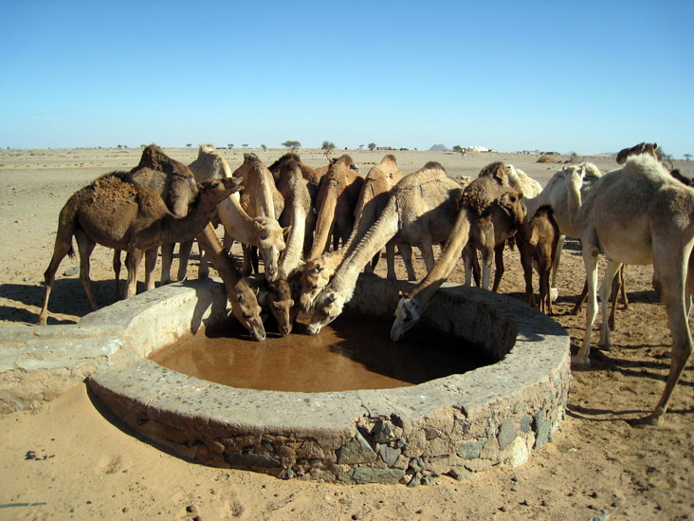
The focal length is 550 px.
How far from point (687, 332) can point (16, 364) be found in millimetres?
5412

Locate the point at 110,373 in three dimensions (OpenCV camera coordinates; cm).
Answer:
(-182, 87, 418)

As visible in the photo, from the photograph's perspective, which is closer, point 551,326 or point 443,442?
point 443,442

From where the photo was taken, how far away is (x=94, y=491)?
3355mm

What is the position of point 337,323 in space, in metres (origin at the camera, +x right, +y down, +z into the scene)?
(-0.13, 0.81, 7.04)

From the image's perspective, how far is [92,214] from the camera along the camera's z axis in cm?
654

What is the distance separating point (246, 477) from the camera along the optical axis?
138 inches

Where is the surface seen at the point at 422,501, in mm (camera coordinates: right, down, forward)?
(478, 1526, 3455)

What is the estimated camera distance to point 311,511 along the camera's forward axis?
329 centimetres

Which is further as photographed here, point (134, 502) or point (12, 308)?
point (12, 308)

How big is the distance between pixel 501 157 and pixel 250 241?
6194 cm

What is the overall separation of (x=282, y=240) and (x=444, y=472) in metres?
3.99

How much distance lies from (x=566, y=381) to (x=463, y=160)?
158 ft

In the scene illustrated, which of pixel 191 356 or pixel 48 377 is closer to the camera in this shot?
pixel 48 377

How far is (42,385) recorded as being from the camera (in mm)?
4086

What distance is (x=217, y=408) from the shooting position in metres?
3.62

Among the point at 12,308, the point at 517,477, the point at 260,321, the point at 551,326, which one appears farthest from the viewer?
the point at 12,308

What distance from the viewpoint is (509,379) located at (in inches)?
160

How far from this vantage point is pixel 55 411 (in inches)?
159

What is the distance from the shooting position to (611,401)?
5172 mm

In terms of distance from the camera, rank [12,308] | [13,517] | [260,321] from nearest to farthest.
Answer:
1. [13,517]
2. [260,321]
3. [12,308]

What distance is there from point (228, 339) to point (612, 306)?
492 centimetres

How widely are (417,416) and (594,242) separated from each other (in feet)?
11.4
